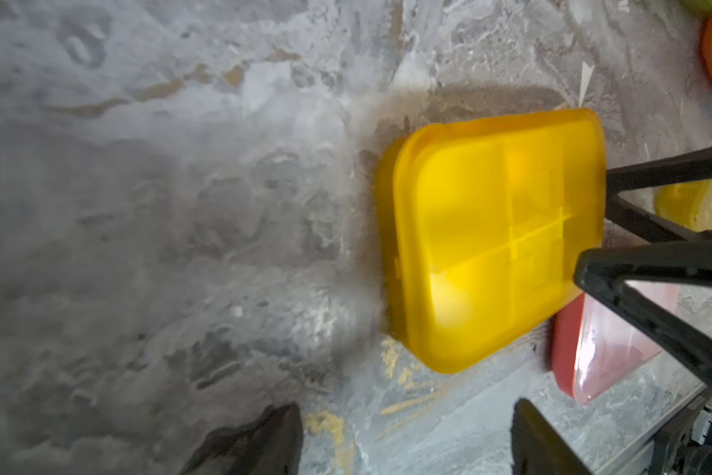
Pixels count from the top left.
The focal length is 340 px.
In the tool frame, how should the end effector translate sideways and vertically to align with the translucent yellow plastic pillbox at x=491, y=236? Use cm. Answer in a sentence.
To line the gripper up with the translucent yellow plastic pillbox at x=491, y=236 in its own frame, it should move 2.6 cm to the right and 3.8 cm up.
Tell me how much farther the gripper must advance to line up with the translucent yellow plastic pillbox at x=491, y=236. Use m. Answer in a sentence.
The approach depth from the fingertips to the translucent yellow plastic pillbox at x=491, y=236 is about 0.027 m.
